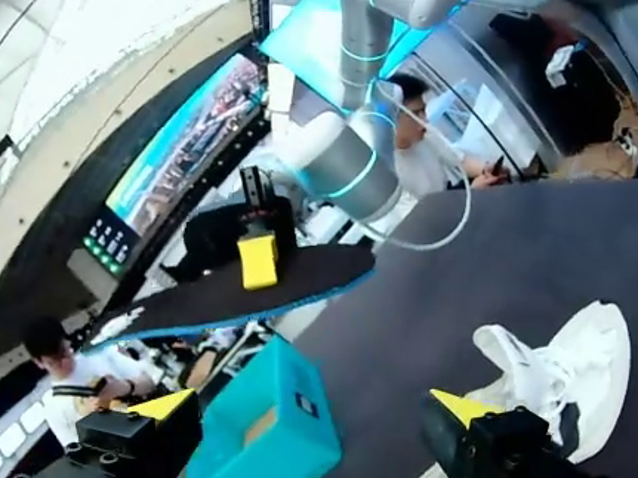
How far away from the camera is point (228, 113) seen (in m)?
6.487

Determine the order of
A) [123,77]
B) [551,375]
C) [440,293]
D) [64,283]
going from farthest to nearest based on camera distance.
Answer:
1. [64,283]
2. [123,77]
3. [440,293]
4. [551,375]

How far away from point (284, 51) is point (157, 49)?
185.45 inches

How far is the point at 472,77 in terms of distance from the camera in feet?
6.627

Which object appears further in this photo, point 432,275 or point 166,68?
point 166,68

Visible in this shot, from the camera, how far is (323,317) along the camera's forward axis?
3.280ft

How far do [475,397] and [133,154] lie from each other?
741.1cm

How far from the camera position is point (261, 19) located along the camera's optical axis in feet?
17.613

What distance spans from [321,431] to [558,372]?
398 mm

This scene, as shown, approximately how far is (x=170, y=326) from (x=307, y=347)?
2.607 ft

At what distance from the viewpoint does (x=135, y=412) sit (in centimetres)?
7.0

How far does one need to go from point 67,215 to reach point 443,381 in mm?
7273

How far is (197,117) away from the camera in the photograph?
247.62 inches

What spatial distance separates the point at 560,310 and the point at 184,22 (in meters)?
6.361

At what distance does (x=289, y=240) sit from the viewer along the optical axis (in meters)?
0.304

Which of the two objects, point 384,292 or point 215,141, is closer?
point 384,292

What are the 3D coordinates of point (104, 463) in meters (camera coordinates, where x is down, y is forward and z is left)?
(0.049, 0.044, 0.049)

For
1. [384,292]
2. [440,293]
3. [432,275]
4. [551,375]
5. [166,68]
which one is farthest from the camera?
[166,68]

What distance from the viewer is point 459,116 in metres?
2.439

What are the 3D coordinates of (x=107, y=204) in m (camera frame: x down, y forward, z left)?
(-0.922, 5.961, 4.798)

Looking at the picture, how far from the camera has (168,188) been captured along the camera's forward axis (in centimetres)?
637.4

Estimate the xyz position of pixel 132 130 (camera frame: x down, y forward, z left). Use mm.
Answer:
(-2347, 5380, 3791)
